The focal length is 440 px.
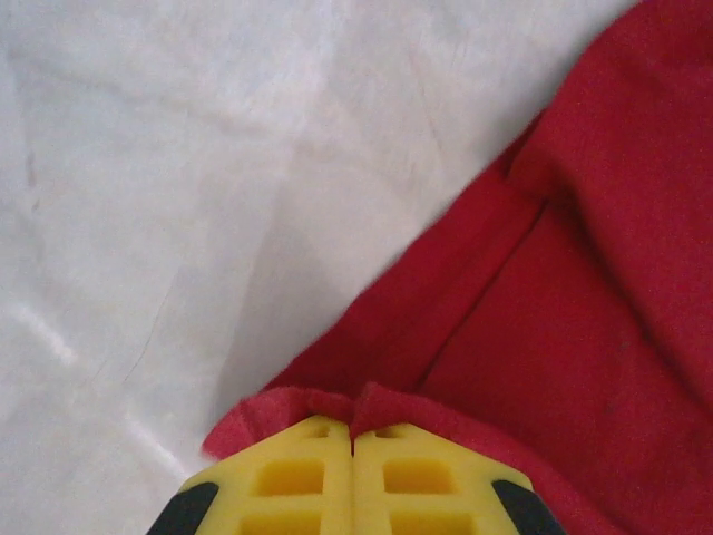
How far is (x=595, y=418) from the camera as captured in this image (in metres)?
0.19

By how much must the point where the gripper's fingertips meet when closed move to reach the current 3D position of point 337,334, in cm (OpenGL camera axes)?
(-0.6, 1.0, -7.5)

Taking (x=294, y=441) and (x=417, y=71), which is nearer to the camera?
(x=294, y=441)

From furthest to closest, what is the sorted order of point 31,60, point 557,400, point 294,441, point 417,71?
point 557,400, point 417,71, point 31,60, point 294,441

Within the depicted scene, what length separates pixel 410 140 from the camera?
6.55 inches

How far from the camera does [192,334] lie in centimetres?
15.7

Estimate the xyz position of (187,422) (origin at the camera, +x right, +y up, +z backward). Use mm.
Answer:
(-60, -57, -161)

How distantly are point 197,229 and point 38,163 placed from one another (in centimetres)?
5.3

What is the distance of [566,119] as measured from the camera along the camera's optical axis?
0.16m

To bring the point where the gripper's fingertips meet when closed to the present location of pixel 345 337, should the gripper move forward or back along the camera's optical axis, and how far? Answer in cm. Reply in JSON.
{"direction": "forward", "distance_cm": 7.6}

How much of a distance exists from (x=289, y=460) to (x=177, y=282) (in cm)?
10.1

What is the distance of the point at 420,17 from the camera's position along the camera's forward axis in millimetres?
161

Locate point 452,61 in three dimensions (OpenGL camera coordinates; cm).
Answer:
(3.9, 7.9, -16.6)

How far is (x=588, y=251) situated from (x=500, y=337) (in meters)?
0.05

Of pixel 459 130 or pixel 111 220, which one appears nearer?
pixel 111 220

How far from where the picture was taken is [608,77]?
170 millimetres

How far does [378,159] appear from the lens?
0.539ft

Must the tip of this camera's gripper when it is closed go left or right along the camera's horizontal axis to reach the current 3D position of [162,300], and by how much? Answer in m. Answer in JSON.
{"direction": "left", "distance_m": 0.067}

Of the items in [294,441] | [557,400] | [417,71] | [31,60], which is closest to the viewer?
[294,441]

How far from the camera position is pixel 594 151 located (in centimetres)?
16.6

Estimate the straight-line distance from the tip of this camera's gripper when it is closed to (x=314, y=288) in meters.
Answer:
0.08

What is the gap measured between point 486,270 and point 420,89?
76 mm

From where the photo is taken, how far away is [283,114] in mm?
154

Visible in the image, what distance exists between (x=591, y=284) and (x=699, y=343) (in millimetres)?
54

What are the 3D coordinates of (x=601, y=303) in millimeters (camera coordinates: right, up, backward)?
(110, -15, -190)

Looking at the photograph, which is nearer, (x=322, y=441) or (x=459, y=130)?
(x=322, y=441)
